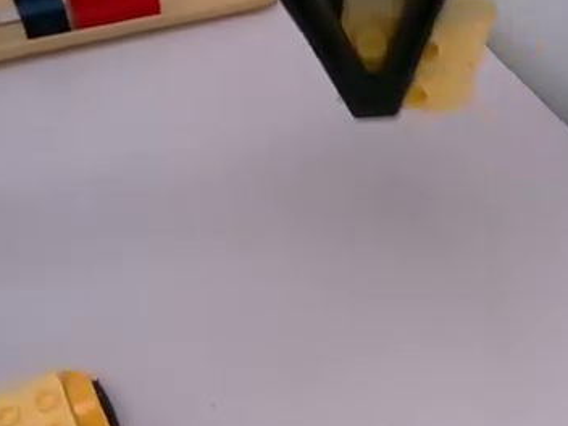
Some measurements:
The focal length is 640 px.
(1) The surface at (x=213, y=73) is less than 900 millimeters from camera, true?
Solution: yep
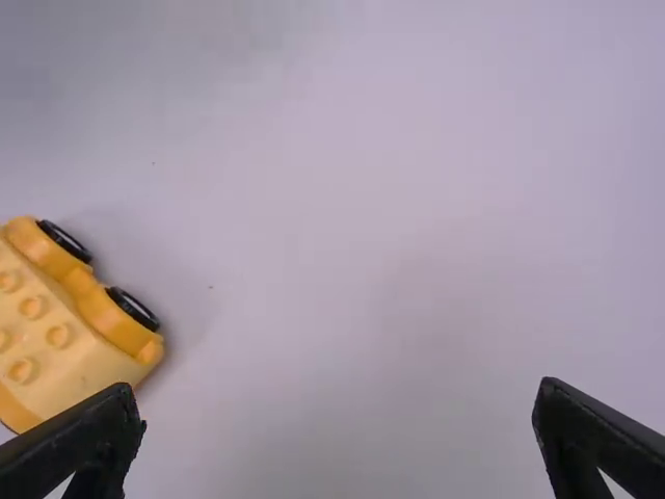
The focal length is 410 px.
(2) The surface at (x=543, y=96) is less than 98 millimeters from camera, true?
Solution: nope
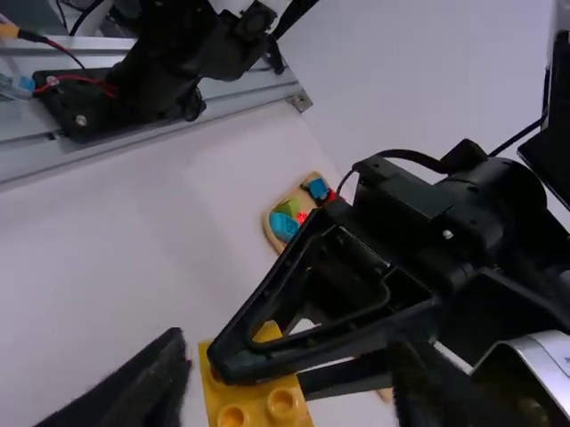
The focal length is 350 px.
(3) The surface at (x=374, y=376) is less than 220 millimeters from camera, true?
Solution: yep
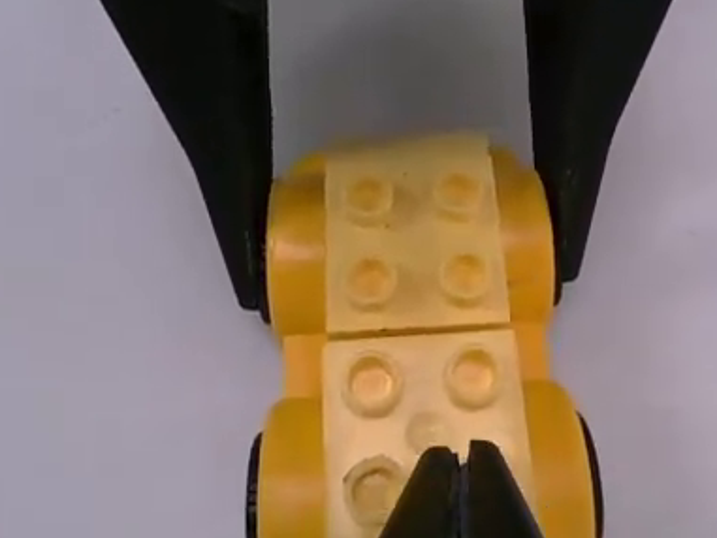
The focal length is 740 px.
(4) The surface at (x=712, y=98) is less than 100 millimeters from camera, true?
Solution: nope
